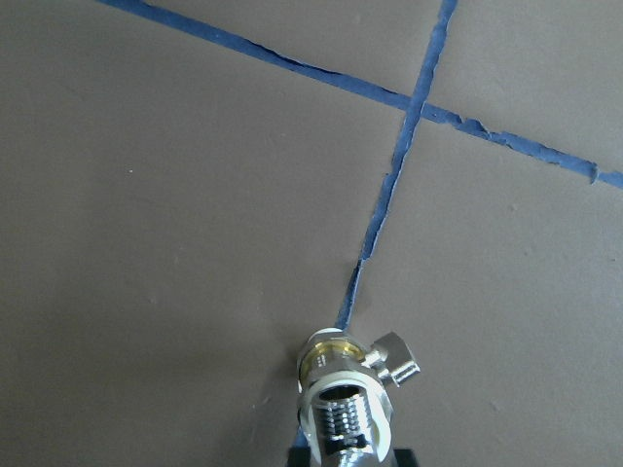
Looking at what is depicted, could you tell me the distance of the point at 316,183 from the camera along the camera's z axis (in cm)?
28.8

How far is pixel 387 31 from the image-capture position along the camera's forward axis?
0.30 metres

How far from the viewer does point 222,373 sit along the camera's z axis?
278mm

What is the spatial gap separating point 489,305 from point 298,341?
124 mm

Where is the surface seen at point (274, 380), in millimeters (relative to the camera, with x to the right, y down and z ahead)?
(-23, 93, 280)

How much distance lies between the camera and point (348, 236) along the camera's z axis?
287 millimetres

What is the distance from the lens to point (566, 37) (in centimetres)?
30.2

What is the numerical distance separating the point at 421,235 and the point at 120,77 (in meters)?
0.22

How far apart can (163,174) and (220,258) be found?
0.06m

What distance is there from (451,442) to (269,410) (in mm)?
116

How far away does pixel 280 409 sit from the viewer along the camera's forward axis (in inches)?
10.97

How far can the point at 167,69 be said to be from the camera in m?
0.29

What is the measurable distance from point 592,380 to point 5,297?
1.226 feet

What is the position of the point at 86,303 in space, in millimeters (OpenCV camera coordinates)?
(-139, 44, 277)

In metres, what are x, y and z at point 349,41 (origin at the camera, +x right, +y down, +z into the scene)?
(0.024, -0.125, 0.294)

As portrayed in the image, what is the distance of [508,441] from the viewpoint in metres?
0.28

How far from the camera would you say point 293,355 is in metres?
0.28

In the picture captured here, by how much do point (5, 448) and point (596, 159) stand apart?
1.362 ft
